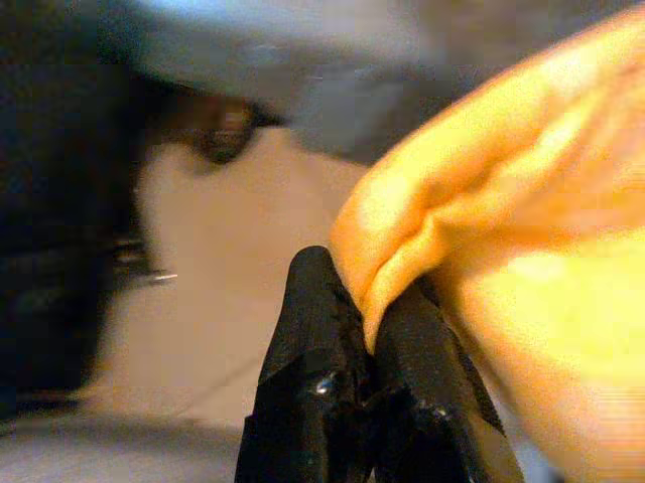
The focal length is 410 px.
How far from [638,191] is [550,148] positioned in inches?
0.89

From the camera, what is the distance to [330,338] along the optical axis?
2.42 inches

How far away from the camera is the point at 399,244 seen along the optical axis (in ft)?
0.216

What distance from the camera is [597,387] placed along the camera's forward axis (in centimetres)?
7.1

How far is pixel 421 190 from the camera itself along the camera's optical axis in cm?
6.4

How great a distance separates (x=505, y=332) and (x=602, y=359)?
0.65 inches

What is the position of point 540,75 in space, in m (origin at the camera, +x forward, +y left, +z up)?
(0.065, -0.035, 0.026)

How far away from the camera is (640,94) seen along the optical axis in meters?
0.065

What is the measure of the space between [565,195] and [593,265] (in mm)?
18

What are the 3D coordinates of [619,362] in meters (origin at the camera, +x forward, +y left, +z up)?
(0.072, -0.053, -0.022)

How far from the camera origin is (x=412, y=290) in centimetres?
7.1

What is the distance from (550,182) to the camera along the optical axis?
6.7 cm

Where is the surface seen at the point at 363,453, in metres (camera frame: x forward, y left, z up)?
(0.060, -0.006, -0.032)

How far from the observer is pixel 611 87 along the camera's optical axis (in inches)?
2.54

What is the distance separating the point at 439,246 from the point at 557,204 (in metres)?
0.023

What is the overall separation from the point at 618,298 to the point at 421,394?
0.156ft

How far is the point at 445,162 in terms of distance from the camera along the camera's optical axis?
63mm

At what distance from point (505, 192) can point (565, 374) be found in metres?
0.035
